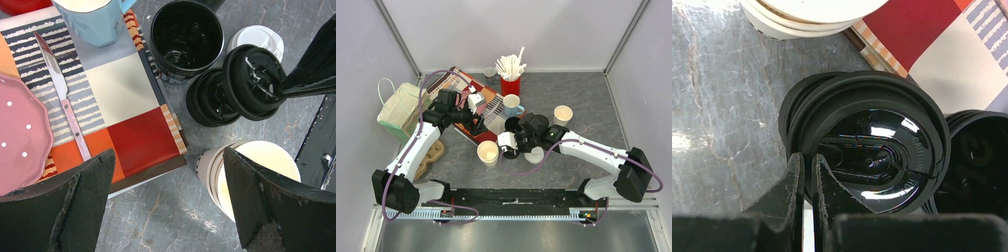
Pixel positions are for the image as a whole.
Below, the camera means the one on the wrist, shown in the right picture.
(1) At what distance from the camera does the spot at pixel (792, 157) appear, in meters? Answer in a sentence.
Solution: The estimated depth of the spot at pixel (792, 157) from the camera is 0.139 m.
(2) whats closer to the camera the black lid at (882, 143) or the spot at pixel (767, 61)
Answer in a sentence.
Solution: Of the two, the black lid at (882, 143) and the spot at pixel (767, 61), the one nearest the camera is the black lid at (882, 143).
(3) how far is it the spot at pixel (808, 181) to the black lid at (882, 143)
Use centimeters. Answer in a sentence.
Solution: Between the spot at pixel (808, 181) and the black lid at (882, 143), the distance is 5.8 cm.
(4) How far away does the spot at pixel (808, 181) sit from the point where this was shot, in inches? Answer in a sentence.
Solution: The spot at pixel (808, 181) lies at roughly 4.2 in from the camera.
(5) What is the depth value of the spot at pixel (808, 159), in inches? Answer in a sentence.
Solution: The spot at pixel (808, 159) appears at a camera distance of 5.7 in.
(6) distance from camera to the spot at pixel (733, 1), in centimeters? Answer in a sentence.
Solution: Measured from the camera, the spot at pixel (733, 1) is 23.8 cm away.
